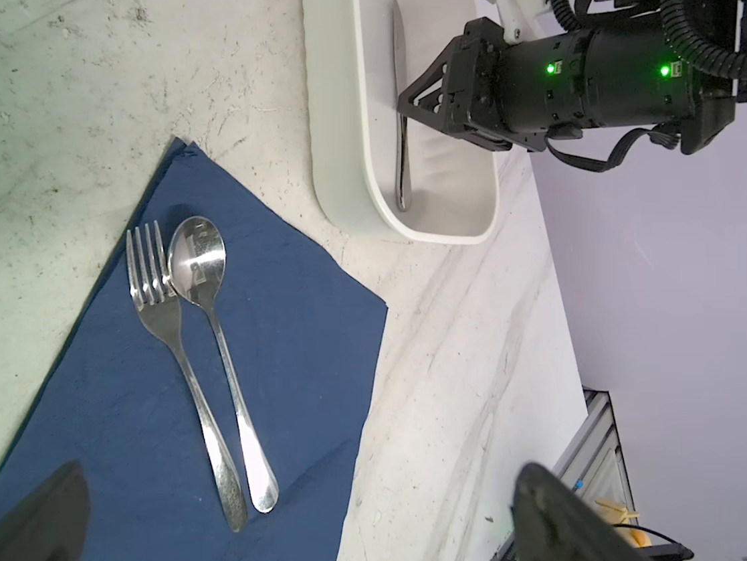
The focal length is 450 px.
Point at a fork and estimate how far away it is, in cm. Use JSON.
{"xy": [155, 298], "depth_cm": 23.8}
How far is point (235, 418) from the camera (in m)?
0.259
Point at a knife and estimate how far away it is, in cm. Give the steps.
Location: (396, 13)
Opposite edges: (398, 3), (403, 211)
Span in pixels = √((403 − 398)² + (211 − 3)²) = 208 px
Actual span ≈ 18.6 cm
Distance = focal length × actual span ÷ span in pixels = 450 × 18.6 ÷ 208 = 40.2 cm
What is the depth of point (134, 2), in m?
0.259
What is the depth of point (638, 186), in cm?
55.7
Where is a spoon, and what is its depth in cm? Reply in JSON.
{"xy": [195, 242], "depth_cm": 24.1}
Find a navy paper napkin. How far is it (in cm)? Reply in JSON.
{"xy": [115, 418], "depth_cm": 21.9}
